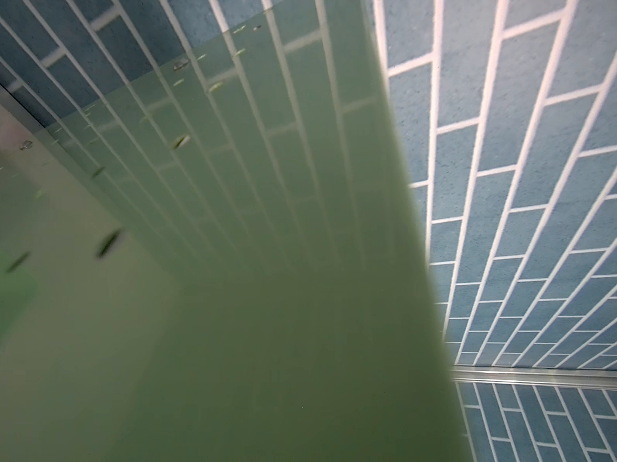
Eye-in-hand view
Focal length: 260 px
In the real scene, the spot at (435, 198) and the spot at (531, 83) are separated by 124 mm, point to point.
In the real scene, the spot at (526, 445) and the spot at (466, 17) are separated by 839 mm, point to point.
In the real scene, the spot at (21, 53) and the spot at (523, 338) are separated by 907 mm, point to point.
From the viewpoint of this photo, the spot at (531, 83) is 258 mm away.
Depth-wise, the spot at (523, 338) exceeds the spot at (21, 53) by 348 mm.
